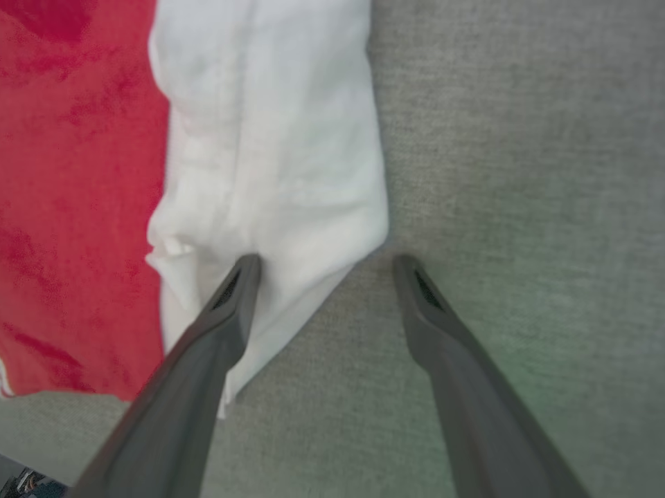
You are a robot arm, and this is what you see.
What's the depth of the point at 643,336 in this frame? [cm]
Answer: 9.5 cm
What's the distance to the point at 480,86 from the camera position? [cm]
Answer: 9.5 cm
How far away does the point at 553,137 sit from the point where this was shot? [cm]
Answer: 9.4 cm
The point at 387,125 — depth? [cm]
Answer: 10.2 cm
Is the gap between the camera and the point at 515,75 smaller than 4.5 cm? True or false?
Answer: False
